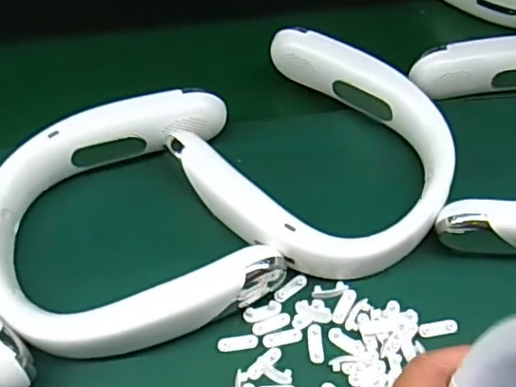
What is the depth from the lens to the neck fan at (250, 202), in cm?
49.2
